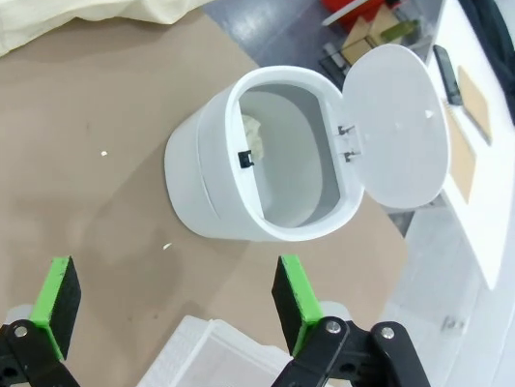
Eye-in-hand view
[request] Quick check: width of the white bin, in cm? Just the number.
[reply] 13.3
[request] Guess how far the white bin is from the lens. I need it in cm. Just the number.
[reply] 36.8
